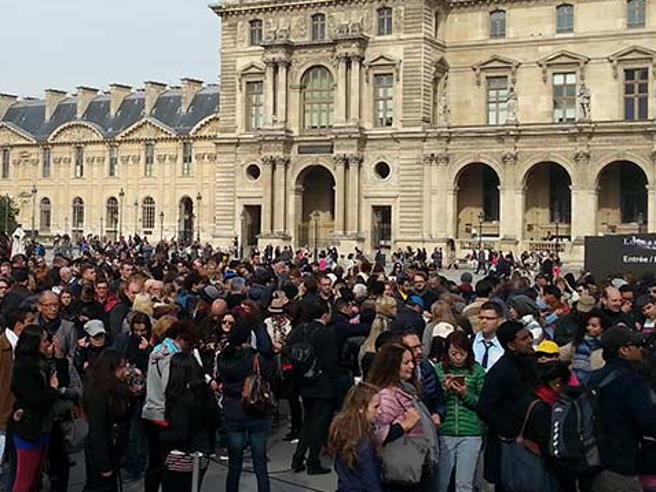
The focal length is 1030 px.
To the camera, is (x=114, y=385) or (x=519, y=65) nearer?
(x=114, y=385)

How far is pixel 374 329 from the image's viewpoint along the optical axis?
37.0ft

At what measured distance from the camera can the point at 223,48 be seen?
195 feet

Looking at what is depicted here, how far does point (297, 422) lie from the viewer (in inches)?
539

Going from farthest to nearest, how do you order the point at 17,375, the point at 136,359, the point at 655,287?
1. the point at 655,287
2. the point at 136,359
3. the point at 17,375

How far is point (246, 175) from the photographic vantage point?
58.6m

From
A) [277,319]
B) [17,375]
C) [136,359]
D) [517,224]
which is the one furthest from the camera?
[517,224]

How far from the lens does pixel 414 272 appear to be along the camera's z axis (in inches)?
789

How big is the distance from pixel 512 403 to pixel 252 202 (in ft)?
168

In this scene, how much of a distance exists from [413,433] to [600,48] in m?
50.7

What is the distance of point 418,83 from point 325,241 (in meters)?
10.4

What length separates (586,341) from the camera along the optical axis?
1162cm

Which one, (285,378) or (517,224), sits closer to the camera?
(285,378)

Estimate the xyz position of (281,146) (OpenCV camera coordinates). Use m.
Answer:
(-2.63, -5.53, 57.04)

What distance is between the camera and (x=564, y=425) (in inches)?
284

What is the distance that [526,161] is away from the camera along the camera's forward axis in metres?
53.3

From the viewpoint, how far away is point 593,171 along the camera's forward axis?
170 feet

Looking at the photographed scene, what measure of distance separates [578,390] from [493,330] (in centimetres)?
270

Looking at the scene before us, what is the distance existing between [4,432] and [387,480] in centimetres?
362

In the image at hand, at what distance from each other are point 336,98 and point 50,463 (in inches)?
1872

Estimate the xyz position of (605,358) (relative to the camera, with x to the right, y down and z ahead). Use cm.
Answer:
(201, 82, 785)

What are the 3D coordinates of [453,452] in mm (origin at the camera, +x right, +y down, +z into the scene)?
(1069, 1797, 9166)

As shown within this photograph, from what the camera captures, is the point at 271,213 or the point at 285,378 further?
the point at 271,213
